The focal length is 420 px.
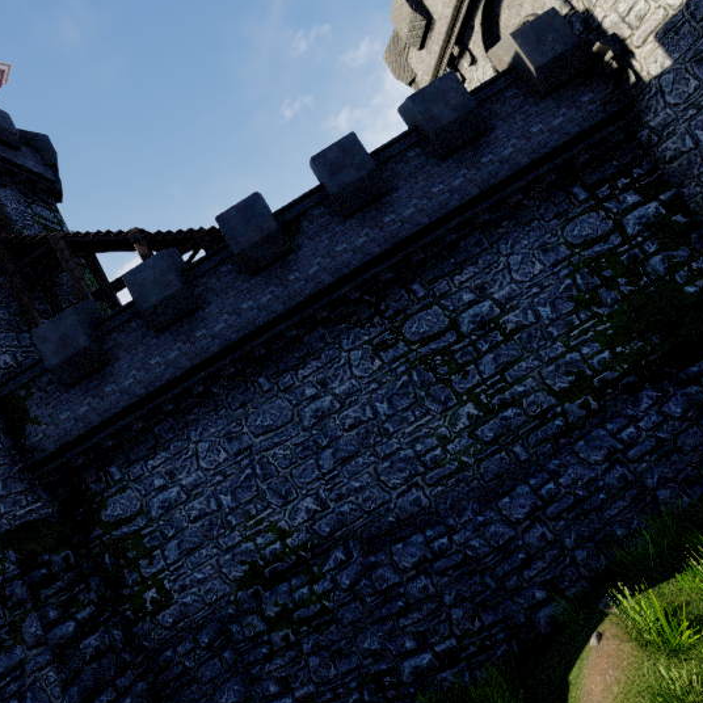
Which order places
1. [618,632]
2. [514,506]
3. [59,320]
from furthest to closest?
1. [59,320]
2. [514,506]
3. [618,632]

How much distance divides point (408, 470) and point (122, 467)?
806 centimetres

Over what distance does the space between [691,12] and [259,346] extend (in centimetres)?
1230

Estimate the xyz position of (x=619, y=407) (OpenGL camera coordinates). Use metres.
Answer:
(6.80, -1.38, -10.90)

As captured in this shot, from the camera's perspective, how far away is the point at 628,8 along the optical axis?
9.62 meters

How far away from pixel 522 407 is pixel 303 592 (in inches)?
289

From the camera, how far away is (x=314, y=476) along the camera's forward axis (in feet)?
37.8

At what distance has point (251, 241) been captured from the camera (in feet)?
35.7

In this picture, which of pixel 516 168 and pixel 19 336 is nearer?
pixel 516 168

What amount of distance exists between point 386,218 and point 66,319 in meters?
9.12

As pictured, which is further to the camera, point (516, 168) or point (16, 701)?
point (516, 168)

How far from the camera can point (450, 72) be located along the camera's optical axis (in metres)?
10.6

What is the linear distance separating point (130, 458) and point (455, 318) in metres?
9.95

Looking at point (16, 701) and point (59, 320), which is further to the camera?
point (59, 320)

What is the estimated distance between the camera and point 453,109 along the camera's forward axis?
10546 millimetres

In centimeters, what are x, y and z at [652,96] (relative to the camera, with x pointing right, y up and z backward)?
(745, 634, -1024)

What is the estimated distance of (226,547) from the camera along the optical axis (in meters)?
11.7

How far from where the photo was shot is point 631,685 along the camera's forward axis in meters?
6.71

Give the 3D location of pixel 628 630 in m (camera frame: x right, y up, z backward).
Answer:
(4.73, -4.73, -7.53)

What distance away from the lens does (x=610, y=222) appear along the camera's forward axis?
36.4 ft

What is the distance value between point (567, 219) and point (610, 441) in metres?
5.78

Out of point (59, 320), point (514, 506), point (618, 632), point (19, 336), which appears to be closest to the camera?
point (618, 632)

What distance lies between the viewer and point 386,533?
446 inches
